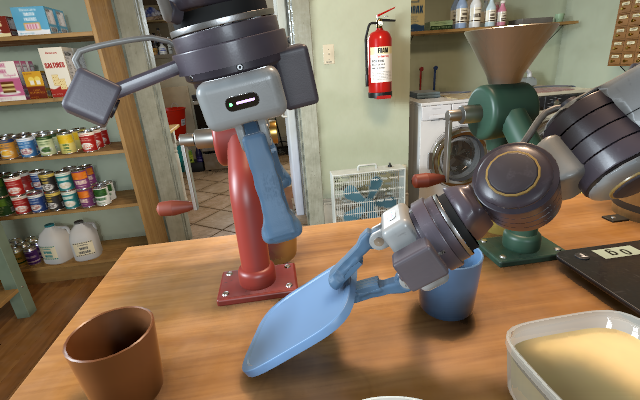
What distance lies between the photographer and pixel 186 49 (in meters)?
0.200

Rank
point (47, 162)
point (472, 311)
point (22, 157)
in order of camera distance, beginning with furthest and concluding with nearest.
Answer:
point (47, 162) > point (22, 157) > point (472, 311)

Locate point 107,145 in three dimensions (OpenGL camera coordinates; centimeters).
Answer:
(-127.2, 32.6, -218.0)

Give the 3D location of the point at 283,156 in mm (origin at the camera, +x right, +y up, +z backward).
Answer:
(-496, 591, -4944)

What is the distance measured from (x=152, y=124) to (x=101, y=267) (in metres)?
0.945

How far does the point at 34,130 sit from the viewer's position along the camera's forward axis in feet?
7.236

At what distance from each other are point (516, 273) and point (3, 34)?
240.1cm

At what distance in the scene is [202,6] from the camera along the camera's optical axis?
0.191 m

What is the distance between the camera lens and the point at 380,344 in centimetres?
40.3

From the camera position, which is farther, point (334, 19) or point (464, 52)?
point (464, 52)

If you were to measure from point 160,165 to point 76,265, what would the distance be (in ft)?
2.563

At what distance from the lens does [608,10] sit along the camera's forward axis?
260.6 centimetres

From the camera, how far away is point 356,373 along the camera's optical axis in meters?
0.368

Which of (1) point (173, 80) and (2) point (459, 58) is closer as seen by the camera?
(2) point (459, 58)

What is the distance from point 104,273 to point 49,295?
0.959ft

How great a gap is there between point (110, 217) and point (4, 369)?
1062mm

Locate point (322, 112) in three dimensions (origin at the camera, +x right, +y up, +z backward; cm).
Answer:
(1.6, 57.6, -239.7)

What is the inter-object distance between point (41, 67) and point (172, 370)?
2.431m

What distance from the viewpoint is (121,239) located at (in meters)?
2.490

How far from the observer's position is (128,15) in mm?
2052

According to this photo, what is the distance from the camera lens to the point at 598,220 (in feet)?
2.120

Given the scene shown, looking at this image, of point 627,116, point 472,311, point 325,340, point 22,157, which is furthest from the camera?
point 22,157

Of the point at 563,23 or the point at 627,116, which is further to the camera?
the point at 563,23
